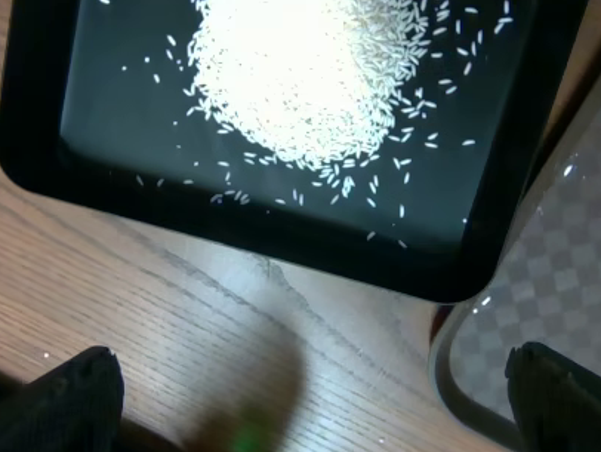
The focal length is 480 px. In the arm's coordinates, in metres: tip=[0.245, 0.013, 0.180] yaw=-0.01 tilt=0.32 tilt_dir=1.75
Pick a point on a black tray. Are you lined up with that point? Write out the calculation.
Black tray: pixel (96, 134)
Spot straight below the gripper: (328, 211)
Gap right in the picture ≈ -0.139 m
Gap up in the picture ≈ 0.044 m
Picture right, in the arm's axes = (cos(yaw), sin(yaw)) = (cos(-0.01), sin(-0.01)) = (1.000, -0.010)
Picture up, in the arm's axes = (-sin(yaw), cos(yaw)) = (0.010, 1.000)
Move = gap right × picture right + gap up × picture up = -0.139 × (1.000, -0.010) + 0.044 × (0.010, 1.000) = (-0.139, 0.045) m
Goal = tip + move = (0.245, 0.013) + (-0.139, 0.045) = (0.106, 0.058) m
Distance to move = √((-0.139)² + 0.045²) = 0.146 m
Lined up (within 0.02 m)? 0.146 ≥ 0.02, so no
